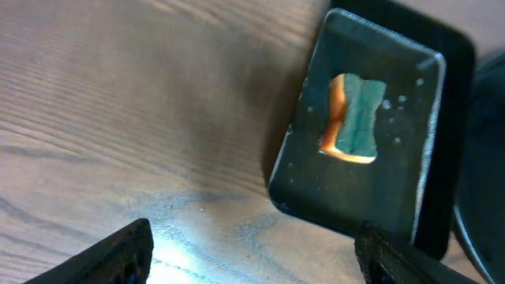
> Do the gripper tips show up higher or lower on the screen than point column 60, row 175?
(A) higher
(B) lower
(B) lower
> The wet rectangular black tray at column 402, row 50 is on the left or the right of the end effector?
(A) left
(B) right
(B) right
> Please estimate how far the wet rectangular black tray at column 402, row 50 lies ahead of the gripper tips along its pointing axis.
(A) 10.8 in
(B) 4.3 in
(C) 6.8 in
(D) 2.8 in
(A) 10.8 in
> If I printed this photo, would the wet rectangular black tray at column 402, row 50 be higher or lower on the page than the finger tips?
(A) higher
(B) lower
(A) higher
